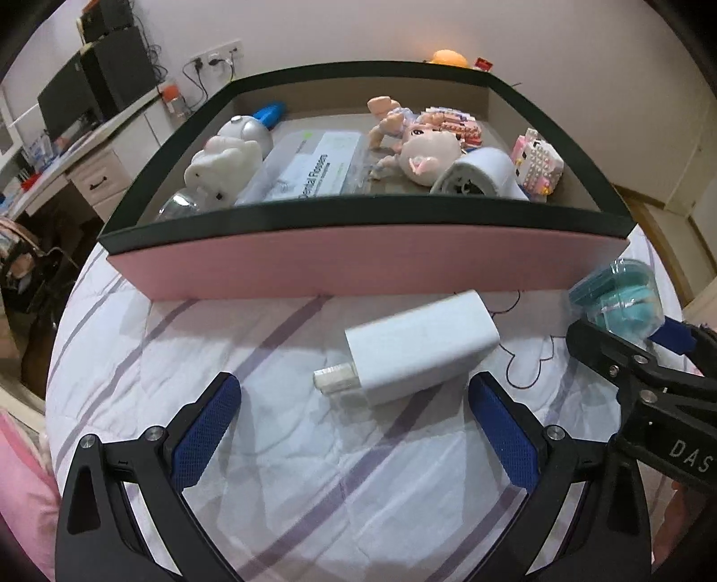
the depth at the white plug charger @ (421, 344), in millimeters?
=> 83 mm.
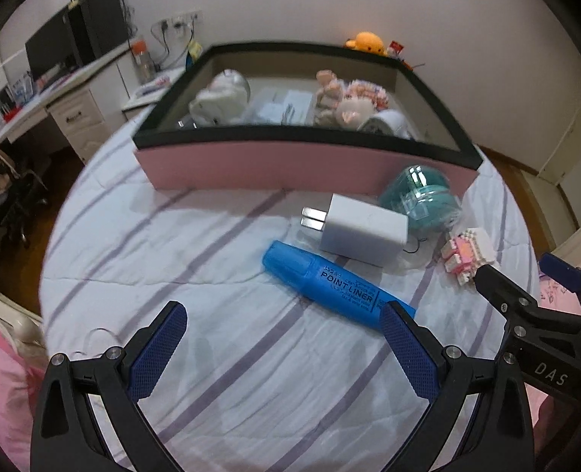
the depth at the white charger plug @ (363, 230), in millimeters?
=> 127 mm.
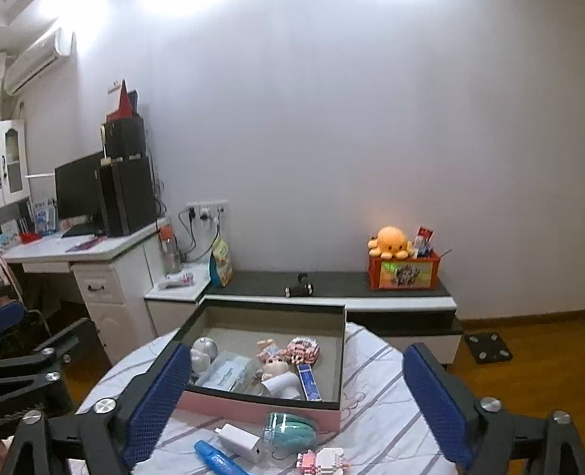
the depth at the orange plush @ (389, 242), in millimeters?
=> 1251 mm.
